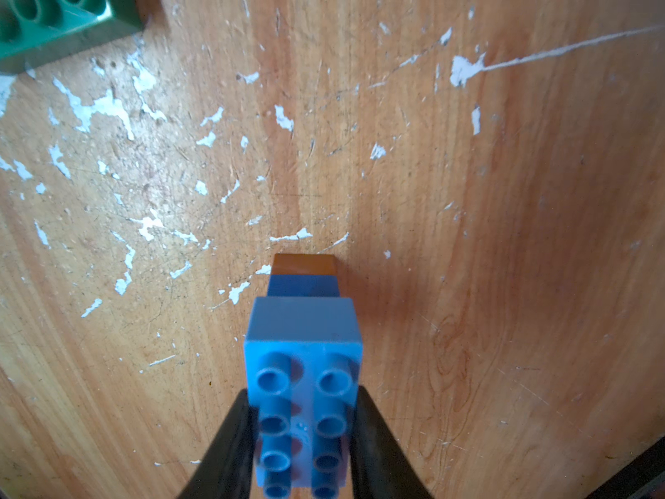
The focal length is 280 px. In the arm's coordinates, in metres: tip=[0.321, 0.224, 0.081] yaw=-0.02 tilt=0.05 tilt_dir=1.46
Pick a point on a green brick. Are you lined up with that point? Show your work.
Green brick: at (1, 37)
Spot straight below the gripper: (304, 402)
Offset right in the image ≈ -0.105 m
Offset up in the image ≈ 0.106 m
Image right, in the arm's axes = (cos(yaw), sin(yaw)) = (cos(-0.02), sin(-0.02)) = (1.000, -0.020)
Image up, in the arm's axes = (-sin(yaw), cos(yaw)) = (0.020, 1.000)
Move = offset right × image right + offset up × image up = -0.105 × (1.000, -0.020) + 0.106 × (0.020, 1.000) = (-0.103, 0.108) m
Target = tip + move = (0.321, 0.224) + (-0.103, 0.108) = (0.218, 0.332) m
Distance to move = √((-0.103)² + 0.108²) = 0.149 m
Lined up (within 0.02 m)? 0.149 ≥ 0.02, so no
